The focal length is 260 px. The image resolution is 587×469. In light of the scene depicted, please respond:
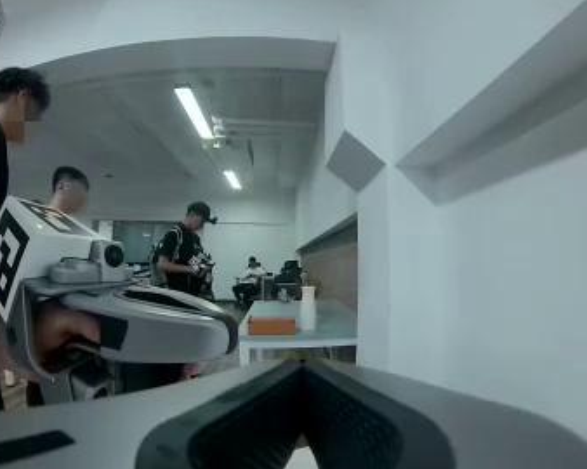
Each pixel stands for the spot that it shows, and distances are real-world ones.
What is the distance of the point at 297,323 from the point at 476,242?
3.361ft

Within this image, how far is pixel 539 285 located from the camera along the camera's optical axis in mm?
432

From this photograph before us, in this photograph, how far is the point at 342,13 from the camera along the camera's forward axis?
1.023 meters

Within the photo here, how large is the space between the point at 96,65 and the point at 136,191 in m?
4.085

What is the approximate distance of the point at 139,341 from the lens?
12.2 cm

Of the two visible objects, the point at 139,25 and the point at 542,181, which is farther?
the point at 139,25

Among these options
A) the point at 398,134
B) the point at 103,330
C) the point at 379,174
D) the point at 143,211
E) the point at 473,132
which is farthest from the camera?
the point at 143,211

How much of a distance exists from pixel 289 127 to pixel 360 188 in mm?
2291

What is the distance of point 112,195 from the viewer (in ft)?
15.427

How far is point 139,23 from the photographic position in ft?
3.378

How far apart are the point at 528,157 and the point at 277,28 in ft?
3.742

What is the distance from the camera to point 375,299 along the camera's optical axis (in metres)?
0.964

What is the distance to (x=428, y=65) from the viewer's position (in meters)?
0.631

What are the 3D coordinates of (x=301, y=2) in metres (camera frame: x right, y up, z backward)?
(0.024, 1.144, -1.028)

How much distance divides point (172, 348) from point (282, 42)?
135.3 cm

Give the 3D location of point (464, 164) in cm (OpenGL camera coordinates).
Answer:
(54.0, 22.2, -71.4)

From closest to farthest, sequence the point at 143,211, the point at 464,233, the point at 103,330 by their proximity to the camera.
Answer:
the point at 103,330 → the point at 464,233 → the point at 143,211

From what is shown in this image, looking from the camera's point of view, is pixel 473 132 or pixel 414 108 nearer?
pixel 473 132

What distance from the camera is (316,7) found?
1025 mm

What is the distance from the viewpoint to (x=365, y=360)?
39.88 inches

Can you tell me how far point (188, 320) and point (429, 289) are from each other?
0.891 metres

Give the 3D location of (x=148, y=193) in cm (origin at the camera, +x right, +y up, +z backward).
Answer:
(-284.8, 78.6, -475.4)

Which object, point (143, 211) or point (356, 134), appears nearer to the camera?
point (356, 134)
